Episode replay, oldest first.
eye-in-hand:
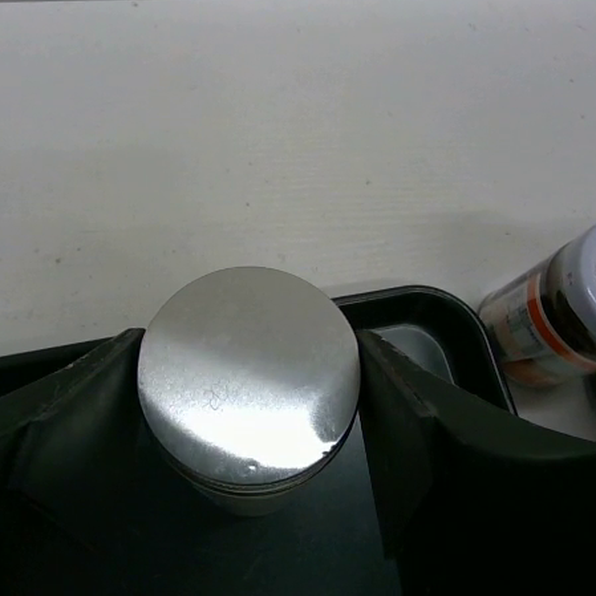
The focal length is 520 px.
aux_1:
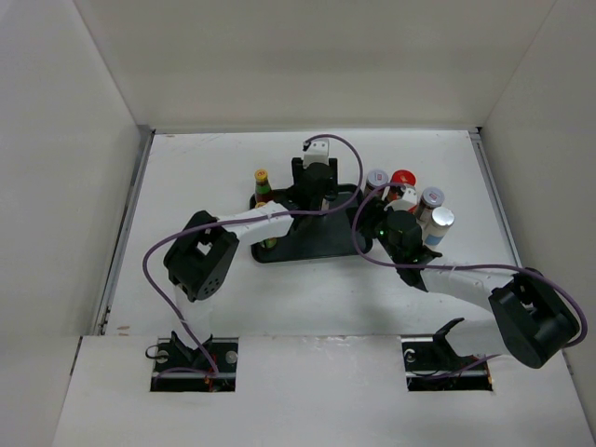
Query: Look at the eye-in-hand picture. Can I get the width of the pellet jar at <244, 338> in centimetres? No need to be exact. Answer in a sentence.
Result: The true width of the pellet jar at <244, 338> is 6 cm.
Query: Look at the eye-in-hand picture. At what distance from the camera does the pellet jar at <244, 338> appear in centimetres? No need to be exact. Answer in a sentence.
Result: The depth of the pellet jar at <244, 338> is 13 cm.
